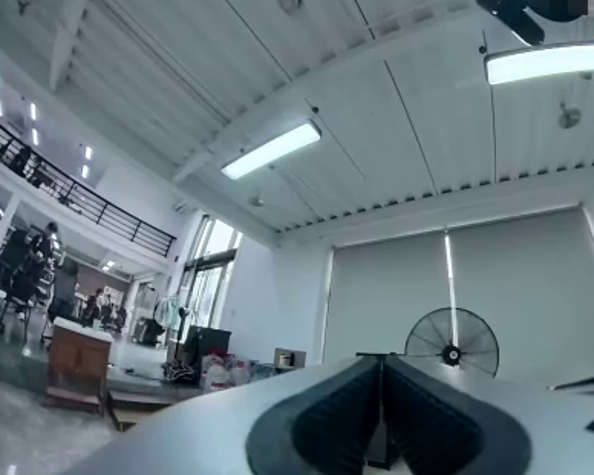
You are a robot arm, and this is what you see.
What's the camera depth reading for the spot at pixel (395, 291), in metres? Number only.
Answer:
2.64
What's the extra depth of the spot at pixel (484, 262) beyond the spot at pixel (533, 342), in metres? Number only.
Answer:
0.66
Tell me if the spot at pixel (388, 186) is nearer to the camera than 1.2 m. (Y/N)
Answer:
N
